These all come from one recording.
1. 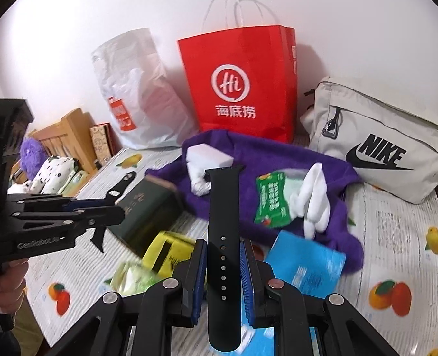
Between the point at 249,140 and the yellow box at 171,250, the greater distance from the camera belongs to the point at 249,140.
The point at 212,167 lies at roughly 14.6 inches from the camera.
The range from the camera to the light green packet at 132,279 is 8.8 inches.
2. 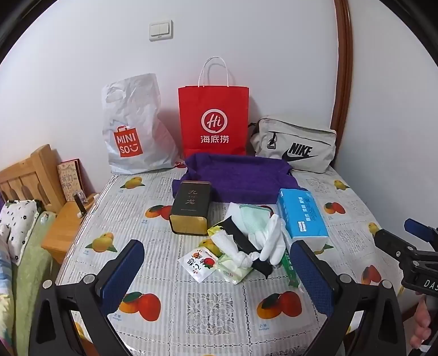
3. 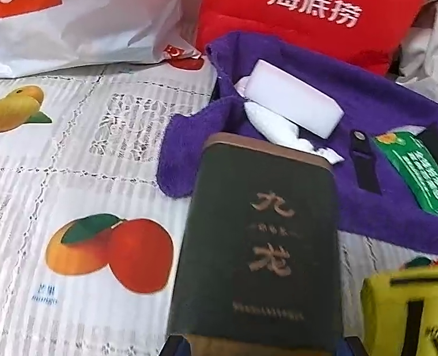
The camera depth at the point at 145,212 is 9.4 inches.
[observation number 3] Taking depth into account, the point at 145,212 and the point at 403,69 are 15.6 inches apart.
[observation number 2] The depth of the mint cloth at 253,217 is 12.4 inches.
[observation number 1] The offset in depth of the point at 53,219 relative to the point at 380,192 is -7.3 inches.
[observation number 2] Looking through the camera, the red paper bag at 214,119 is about 22.0 inches away.
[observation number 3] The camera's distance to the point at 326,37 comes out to 14.4 inches.
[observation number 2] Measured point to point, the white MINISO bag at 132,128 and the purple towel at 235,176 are 13.9 inches apart.
